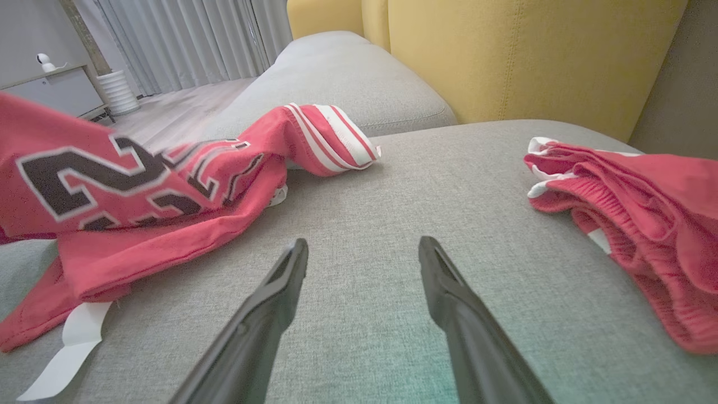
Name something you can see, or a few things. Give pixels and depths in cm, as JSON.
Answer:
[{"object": "garment", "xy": [169, 185], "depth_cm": 19.2}]

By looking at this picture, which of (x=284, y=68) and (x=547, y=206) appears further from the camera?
(x=284, y=68)

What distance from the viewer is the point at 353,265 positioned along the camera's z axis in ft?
0.58

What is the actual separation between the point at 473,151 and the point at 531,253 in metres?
0.15

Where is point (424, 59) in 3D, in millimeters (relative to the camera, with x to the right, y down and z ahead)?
(189, -478, 794)

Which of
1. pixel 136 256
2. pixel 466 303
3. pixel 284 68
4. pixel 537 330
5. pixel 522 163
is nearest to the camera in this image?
pixel 466 303

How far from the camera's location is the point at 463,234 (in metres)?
0.19

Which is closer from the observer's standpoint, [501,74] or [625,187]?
[625,187]

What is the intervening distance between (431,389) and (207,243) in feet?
0.52

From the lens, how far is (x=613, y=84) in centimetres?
44.5

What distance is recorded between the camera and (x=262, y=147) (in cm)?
21.3

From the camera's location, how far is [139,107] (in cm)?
274.2

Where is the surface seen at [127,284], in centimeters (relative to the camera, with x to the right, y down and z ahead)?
(-15.2, 3.9, 17.6)

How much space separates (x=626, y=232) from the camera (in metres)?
0.13

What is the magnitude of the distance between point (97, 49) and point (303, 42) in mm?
2181

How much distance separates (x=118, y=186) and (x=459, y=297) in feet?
0.72

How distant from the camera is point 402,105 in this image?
532mm

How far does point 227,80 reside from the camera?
3.18 metres
